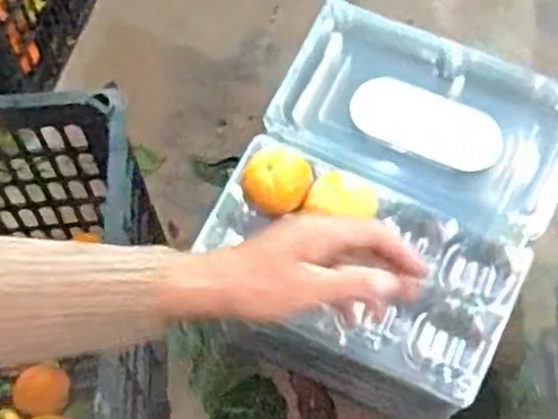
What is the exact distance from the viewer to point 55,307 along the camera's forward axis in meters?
0.42

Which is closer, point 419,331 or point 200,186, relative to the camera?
point 419,331

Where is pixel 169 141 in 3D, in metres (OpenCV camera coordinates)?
(-0.152, -0.095, 1.033)

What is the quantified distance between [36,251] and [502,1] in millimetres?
933

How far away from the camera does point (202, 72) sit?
1.13m

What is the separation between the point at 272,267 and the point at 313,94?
300mm

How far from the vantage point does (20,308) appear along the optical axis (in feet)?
1.36

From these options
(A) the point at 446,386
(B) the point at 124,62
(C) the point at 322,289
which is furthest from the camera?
(B) the point at 124,62

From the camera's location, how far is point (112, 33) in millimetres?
1130

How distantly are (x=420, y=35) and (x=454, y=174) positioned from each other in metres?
0.14

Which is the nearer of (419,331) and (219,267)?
(219,267)

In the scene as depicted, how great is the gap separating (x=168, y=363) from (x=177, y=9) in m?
0.64

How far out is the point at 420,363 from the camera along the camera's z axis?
59.3 cm

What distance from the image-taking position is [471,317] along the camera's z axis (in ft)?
1.96

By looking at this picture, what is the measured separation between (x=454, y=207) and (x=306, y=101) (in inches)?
6.59

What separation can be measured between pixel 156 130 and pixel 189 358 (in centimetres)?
36.5

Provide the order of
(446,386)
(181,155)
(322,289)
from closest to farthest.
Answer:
1. (322,289)
2. (446,386)
3. (181,155)

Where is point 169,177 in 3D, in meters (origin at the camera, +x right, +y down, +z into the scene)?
(-0.149, -0.043, 1.008)

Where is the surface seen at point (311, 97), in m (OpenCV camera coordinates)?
(0.030, -0.104, 0.683)

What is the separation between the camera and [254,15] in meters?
1.22

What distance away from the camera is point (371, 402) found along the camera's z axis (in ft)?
2.60

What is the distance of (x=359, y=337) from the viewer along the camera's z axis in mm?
606

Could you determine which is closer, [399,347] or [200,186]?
[399,347]
